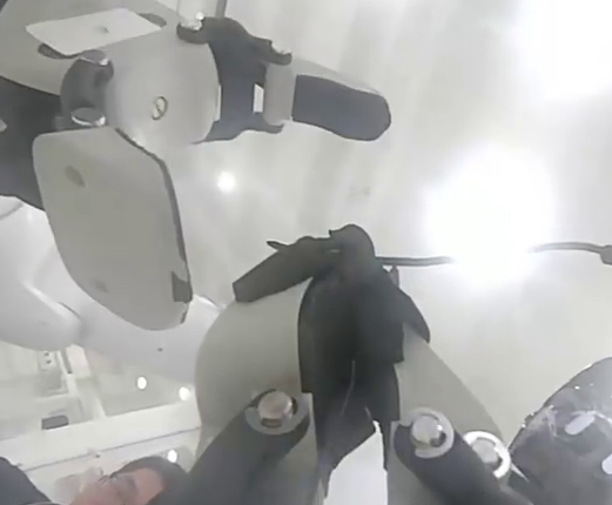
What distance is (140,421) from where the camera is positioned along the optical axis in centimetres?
646.4

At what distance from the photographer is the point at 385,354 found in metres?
0.11

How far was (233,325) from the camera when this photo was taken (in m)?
0.12

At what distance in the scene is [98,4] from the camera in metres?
0.20

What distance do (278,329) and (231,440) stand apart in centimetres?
3.2

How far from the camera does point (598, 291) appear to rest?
399.4 cm

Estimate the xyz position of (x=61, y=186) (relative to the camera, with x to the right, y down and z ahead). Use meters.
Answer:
(-0.066, -0.017, 0.155)

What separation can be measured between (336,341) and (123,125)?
4.09 inches

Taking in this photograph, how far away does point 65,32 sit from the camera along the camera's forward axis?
0.595ft

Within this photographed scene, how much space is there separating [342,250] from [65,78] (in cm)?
9.9

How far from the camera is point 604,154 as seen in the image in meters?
3.88

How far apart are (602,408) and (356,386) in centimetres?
53.6

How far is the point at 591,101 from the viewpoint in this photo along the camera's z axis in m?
3.90

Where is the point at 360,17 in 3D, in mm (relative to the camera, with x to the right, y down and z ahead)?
(560, -2178, 5133)

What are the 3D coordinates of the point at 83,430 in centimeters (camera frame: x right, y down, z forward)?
(-249.5, 209.7, 618.2)

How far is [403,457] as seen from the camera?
0.276ft

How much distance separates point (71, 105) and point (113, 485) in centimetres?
92.9

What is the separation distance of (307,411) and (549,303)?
4645 millimetres
